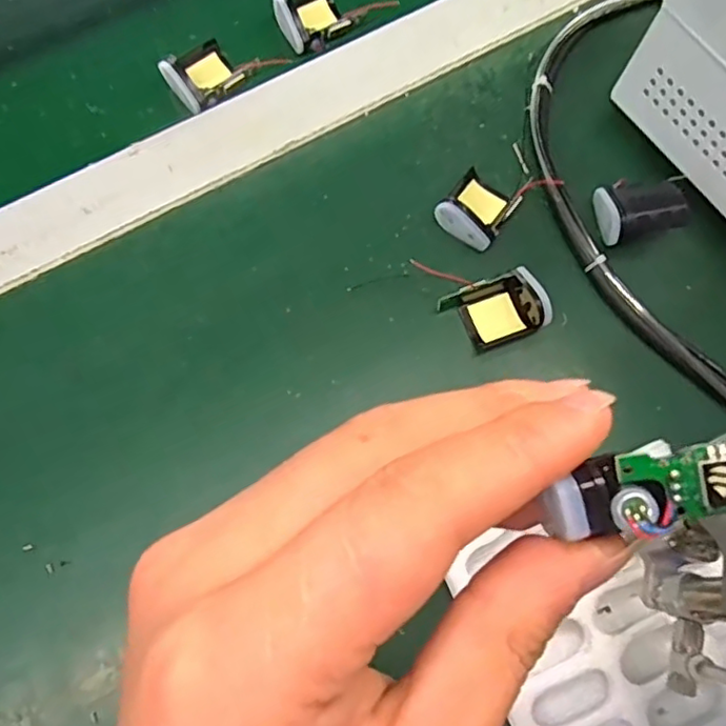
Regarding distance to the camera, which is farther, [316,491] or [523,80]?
[523,80]

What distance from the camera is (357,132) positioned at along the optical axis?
387 millimetres

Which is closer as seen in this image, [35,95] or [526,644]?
[526,644]

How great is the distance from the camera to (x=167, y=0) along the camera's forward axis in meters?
0.421

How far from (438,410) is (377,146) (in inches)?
11.55

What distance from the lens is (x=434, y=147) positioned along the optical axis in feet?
1.265

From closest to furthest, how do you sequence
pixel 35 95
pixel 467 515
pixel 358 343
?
pixel 467 515
pixel 358 343
pixel 35 95

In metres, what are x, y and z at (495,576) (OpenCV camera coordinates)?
(0.025, 0.041, 0.121)

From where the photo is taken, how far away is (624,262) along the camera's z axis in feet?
1.199

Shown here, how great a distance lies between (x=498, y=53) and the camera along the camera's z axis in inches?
15.93

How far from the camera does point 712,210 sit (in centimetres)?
36.1

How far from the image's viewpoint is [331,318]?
1.151 ft

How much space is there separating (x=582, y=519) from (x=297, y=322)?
0.251 meters

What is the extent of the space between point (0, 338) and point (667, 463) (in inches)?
13.36

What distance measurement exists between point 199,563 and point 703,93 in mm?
347

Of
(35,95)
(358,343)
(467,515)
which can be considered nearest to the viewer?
(467,515)

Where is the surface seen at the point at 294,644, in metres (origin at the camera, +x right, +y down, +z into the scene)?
(-0.010, 0.040, 0.089)

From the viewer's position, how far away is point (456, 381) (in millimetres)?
343

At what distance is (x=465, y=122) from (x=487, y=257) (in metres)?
0.093

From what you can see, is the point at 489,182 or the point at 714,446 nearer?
the point at 714,446

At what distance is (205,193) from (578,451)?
0.307 meters

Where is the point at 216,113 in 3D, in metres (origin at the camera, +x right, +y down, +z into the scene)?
(-0.090, -0.153, 0.384)

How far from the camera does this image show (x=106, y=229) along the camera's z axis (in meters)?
0.361
